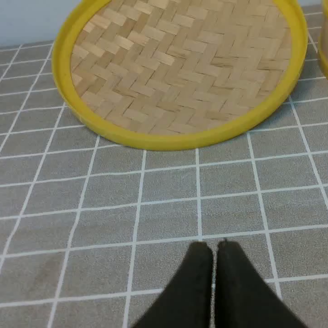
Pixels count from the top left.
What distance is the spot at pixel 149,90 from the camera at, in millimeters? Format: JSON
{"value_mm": 426}
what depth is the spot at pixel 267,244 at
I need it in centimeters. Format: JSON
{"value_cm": 27.5}
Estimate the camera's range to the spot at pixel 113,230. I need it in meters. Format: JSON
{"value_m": 0.311}
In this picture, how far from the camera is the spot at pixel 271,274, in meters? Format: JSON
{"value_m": 0.258}
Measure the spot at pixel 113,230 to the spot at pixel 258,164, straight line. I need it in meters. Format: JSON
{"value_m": 0.128}
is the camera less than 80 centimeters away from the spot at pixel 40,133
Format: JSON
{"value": true}
